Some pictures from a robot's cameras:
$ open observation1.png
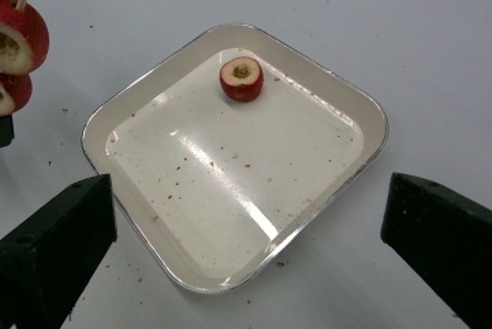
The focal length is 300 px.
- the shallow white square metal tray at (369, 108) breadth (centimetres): 15.2
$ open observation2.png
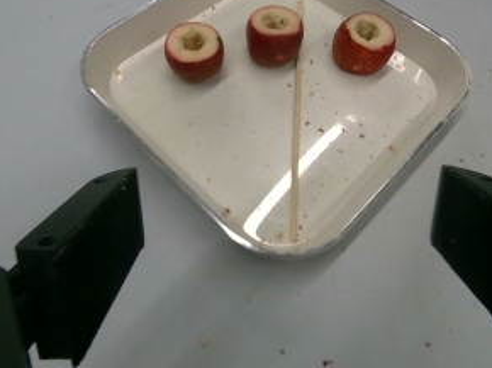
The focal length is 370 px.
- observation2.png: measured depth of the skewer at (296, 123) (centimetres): 17.9
